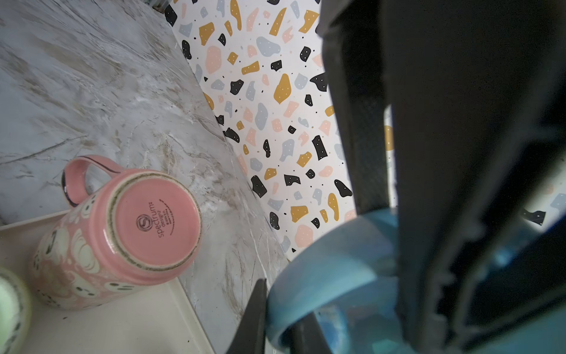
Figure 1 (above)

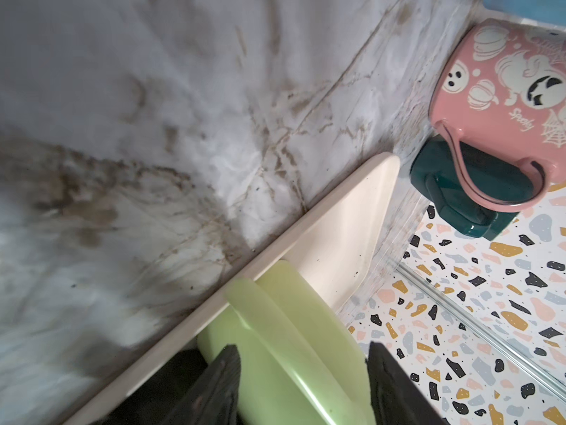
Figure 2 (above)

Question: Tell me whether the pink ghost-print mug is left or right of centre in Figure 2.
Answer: Right

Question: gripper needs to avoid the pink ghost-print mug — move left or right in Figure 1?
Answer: Right

